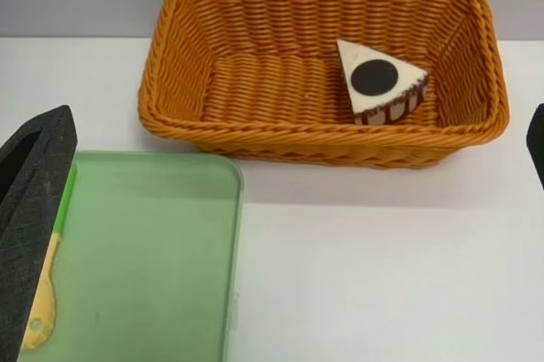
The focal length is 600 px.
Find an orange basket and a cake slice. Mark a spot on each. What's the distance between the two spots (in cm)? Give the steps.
Orange basket: at (241, 94), depth ≈ 59.4 cm
Cake slice: at (384, 80), depth ≈ 51.4 cm
Offset across the image ≈ 12.4 cm
Depth offset = 59.4 - 51.4 = 8.0 cm
Distance = √(offset across the image² + depth offset²) = √(12.4² + 8.0²) = 14.8 cm
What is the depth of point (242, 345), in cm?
45.3
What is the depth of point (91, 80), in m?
0.64
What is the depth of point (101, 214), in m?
0.53
